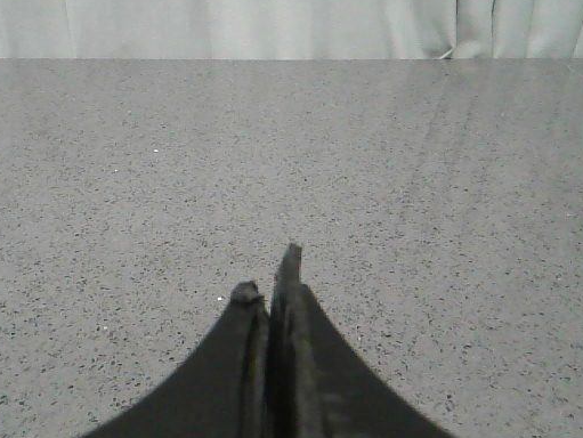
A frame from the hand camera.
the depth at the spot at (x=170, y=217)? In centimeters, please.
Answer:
~44.6 centimeters
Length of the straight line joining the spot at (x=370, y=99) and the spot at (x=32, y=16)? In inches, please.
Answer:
~17.9 inches
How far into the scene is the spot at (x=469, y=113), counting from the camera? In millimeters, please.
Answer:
~637 millimeters
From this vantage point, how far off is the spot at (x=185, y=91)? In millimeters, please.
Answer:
~670 millimeters
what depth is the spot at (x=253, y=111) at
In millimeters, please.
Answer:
~627 millimeters
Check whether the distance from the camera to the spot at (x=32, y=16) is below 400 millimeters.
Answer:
no
